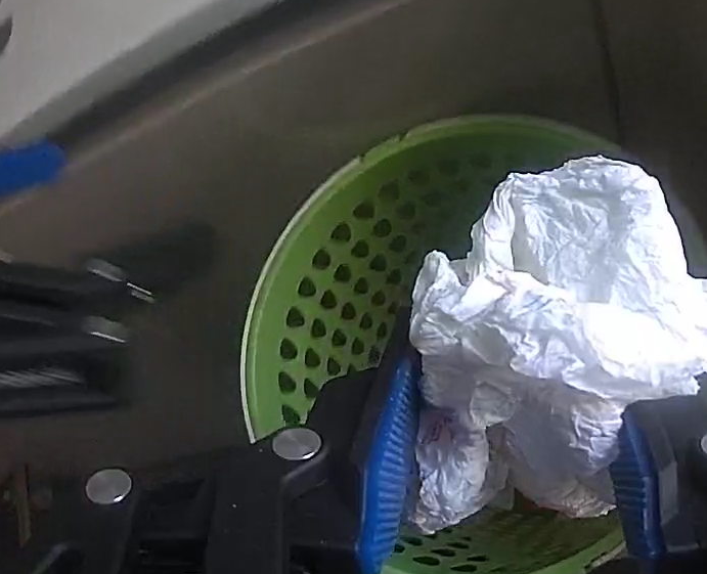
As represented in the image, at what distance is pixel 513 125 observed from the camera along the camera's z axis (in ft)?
1.127

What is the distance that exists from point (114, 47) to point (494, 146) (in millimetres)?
224

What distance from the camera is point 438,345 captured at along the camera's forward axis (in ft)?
0.360

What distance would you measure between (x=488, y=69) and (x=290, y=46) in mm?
115

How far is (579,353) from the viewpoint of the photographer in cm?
9.8

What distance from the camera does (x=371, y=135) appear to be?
38.0cm

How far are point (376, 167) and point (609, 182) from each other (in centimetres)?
26.7

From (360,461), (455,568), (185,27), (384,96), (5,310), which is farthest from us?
(384,96)

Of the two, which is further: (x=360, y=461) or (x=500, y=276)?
(x=500, y=276)

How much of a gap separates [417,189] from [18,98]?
25.9cm

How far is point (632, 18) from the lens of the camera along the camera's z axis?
30.1cm

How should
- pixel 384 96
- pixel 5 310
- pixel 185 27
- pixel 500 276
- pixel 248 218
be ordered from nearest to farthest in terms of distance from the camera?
pixel 500 276, pixel 5 310, pixel 185 27, pixel 384 96, pixel 248 218

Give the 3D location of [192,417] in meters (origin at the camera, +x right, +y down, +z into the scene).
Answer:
(-0.227, 0.185, 0.850)

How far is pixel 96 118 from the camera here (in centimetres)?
32.7

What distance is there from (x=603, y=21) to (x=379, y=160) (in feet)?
0.512

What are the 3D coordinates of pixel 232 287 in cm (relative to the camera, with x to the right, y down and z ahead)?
(-10.4, 0.2, 53.6)

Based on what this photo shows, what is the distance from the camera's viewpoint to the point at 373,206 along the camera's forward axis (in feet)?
1.337

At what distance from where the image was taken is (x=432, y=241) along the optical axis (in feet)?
1.507

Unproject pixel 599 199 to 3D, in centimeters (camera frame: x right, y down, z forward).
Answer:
(5.1, -1.8, 12.2)

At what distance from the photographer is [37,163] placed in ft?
0.787

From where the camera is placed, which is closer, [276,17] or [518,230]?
[518,230]

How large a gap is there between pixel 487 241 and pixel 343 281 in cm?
31.0

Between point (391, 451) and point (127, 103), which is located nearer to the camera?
point (391, 451)
